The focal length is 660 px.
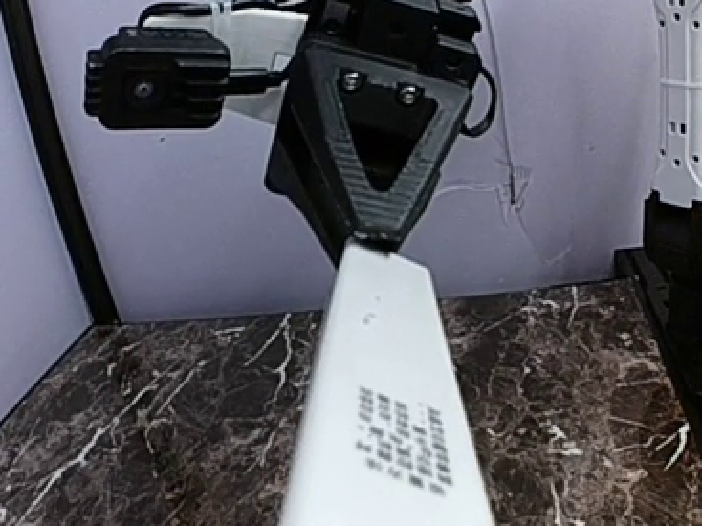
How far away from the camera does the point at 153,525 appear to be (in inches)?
19.52

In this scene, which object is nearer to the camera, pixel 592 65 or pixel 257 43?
pixel 257 43

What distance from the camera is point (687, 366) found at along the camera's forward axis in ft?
1.74

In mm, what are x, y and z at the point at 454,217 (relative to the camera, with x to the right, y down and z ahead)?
(127, -56, 801)

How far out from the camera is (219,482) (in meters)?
0.54

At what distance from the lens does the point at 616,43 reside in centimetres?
68.1

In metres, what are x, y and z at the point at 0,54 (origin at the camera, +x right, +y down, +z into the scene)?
(-0.472, -0.272, 0.763)

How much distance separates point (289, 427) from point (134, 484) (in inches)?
6.03

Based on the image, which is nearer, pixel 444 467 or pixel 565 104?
pixel 444 467

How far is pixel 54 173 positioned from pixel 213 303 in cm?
29.3

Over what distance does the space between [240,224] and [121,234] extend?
18.8 centimetres

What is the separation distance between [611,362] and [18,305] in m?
0.70

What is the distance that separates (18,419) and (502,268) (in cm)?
61.5

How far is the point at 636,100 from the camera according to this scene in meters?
0.71

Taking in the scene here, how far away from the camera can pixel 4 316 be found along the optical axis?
745 millimetres

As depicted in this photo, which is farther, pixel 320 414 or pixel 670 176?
pixel 670 176

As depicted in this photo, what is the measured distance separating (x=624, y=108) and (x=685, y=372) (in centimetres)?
33.8

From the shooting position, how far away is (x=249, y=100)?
0.26 metres

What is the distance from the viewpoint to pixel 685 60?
1.472 feet

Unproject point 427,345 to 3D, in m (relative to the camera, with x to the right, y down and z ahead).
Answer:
(0.017, 0.019, 0.147)

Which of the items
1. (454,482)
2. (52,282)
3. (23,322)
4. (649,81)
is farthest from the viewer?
(52,282)

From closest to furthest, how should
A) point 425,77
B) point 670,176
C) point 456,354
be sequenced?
point 425,77
point 670,176
point 456,354

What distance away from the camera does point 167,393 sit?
0.69 meters
